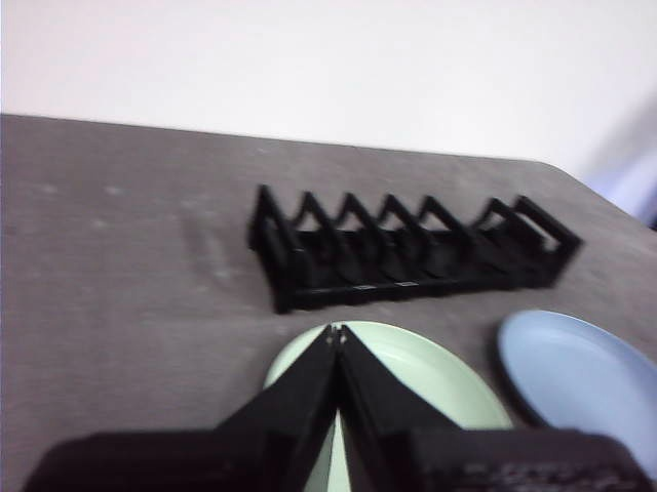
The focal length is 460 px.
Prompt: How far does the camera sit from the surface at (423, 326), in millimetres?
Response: It's roughly 490 millimetres from the lens.

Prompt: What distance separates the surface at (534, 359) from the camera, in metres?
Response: I'd say 0.489 metres.

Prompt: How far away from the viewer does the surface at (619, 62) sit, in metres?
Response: Estimated at 1.016 metres.

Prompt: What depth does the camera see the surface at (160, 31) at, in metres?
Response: That's 0.633 metres.

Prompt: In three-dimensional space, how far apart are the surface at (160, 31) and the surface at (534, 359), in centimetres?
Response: 62.1 centimetres

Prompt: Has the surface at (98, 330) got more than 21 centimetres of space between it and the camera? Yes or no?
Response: yes

